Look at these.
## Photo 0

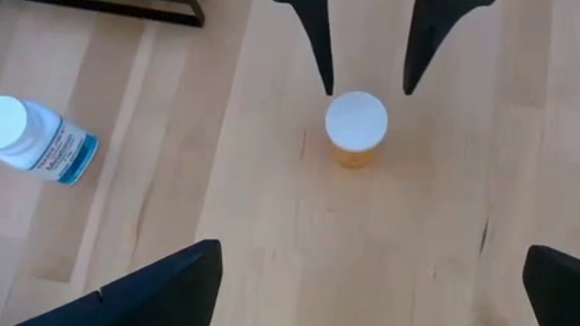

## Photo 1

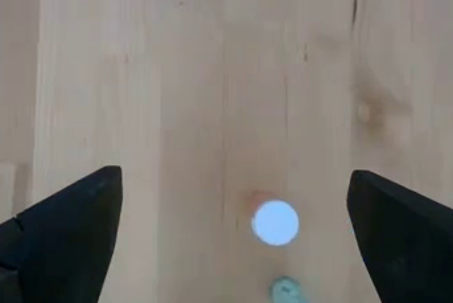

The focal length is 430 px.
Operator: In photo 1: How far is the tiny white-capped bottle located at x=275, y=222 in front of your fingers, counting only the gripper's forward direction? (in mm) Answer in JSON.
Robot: {"result_mm": 120}
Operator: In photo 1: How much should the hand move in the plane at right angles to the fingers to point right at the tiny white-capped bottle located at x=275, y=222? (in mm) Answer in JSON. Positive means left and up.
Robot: {"left_mm": -35, "up_mm": -91}
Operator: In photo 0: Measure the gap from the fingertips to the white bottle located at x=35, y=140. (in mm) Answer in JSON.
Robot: {"result_mm": 304}
